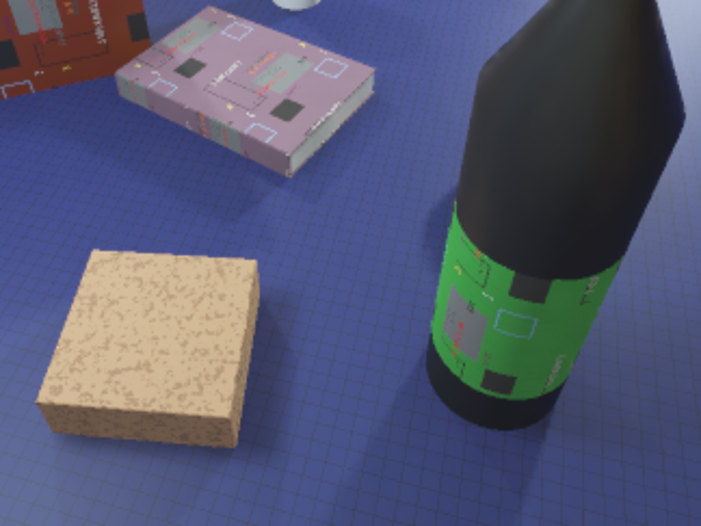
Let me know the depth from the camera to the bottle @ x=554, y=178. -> About 30.7 centimetres
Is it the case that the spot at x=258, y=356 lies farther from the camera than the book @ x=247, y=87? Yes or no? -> No
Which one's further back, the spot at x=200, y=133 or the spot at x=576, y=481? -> The spot at x=200, y=133
